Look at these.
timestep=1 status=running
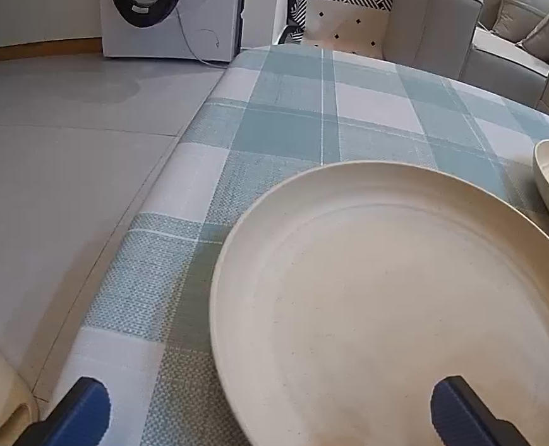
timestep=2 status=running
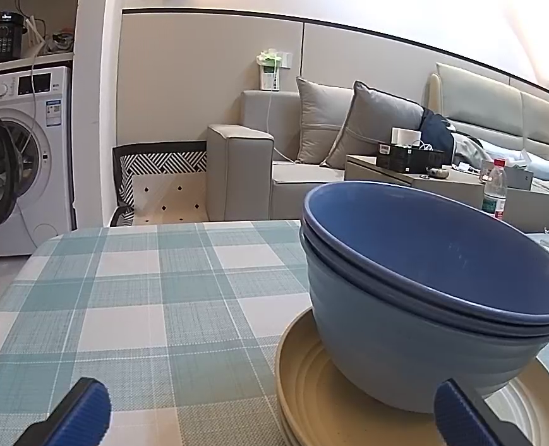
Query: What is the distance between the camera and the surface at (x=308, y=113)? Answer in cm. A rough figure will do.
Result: 196 centimetres
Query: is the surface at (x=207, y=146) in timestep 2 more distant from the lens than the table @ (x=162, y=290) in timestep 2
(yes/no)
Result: yes
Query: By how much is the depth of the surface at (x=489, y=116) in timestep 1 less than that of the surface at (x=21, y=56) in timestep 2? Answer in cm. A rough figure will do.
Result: 108 centimetres
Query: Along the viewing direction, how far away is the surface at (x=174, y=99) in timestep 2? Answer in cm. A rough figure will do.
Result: 203 centimetres
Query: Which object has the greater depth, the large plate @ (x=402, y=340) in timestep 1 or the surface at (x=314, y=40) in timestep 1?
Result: the surface at (x=314, y=40) in timestep 1
